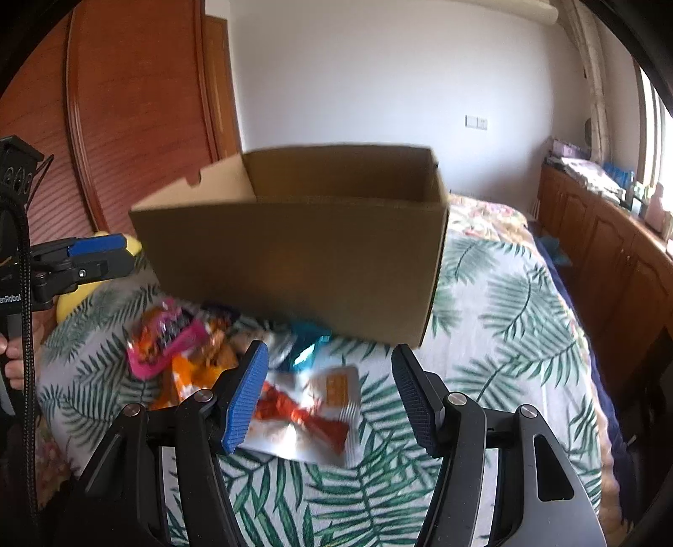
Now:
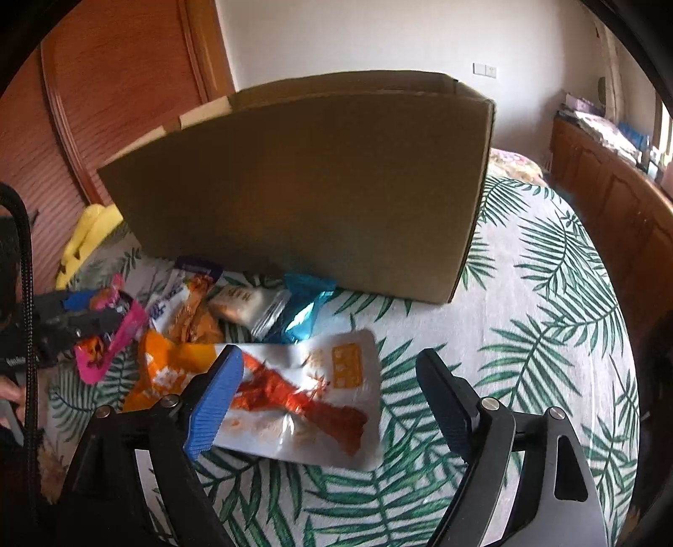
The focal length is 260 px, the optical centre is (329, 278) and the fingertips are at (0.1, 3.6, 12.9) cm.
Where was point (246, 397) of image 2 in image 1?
[260, 411]
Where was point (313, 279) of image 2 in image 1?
[313, 327]
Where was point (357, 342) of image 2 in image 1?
[345, 374]
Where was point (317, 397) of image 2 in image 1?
[314, 412]
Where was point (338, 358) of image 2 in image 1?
[330, 385]
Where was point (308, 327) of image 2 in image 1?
[309, 363]
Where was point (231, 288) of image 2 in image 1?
[246, 330]
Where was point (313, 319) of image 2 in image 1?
[313, 357]
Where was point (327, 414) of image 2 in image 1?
[321, 425]
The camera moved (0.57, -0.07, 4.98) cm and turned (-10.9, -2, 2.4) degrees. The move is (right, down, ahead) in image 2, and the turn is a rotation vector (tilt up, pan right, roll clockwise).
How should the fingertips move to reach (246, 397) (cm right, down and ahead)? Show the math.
Match in image 1: (260, 411)
Lens distortion: too large to triangulate
Estimated depth ≈ 11.4 cm
Right of the camera ≈ -4.1 cm
Down from the camera ≈ 5.9 cm
From the fingertips = (right, down, depth) - fingertips = (-4.1, 5.9, 11.4) - (0.1, 3.6, 12.9) = (-4.2, 2.3, -1.5) cm
If I closed now, would that point be between the fingertips? maybe
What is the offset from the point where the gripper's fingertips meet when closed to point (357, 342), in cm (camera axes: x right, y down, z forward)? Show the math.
Match in image 1: (345, 374)
Lens distortion: too large to triangulate
Estimated depth ≈ 12.1 cm
Right of the camera = (x - centre x) × depth / focal length = (357 - 329) × 12.1 / 260 = 1.3 cm
Down from the camera = (y - centre y) × depth / focal length = (342 - 278) × 12.1 / 260 = 3.0 cm
From the fingertips = (right, down, depth) - fingertips = (1.3, 3.0, 12.1) - (0.1, 3.6, 12.9) = (1.2, -0.6, -0.8) cm
If I closed now, would that point be between the fingertips? yes
